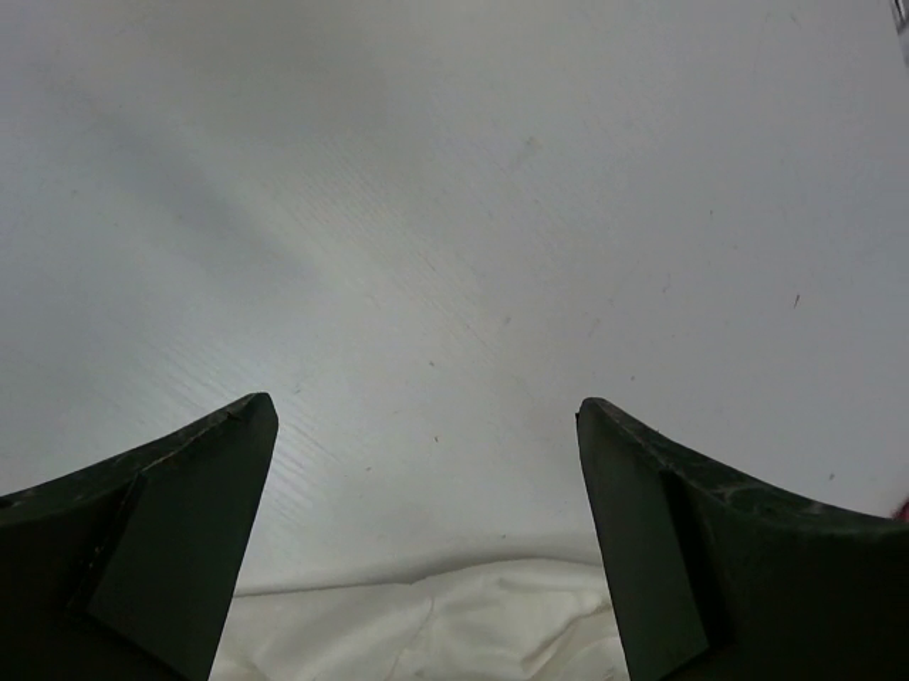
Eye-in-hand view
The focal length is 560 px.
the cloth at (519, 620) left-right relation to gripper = Right.
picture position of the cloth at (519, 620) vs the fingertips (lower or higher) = Lower.
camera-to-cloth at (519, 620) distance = 0.365 m.
